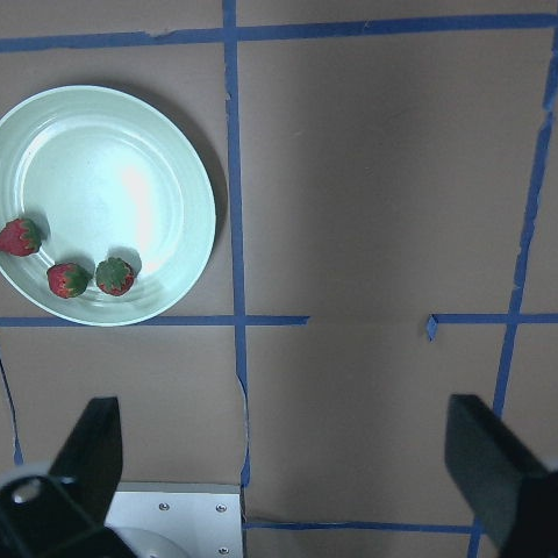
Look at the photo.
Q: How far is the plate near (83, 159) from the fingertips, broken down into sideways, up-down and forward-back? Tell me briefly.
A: 14.6 centimeters left, 7.3 centimeters up and 29.6 centimeters forward, gripper frame.
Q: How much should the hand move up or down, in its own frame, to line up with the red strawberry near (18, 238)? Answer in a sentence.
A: Nudge it 1.1 centimeters up.
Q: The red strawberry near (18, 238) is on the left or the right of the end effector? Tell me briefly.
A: Left, that's it.
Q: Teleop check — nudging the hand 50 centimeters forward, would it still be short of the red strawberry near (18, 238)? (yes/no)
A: No
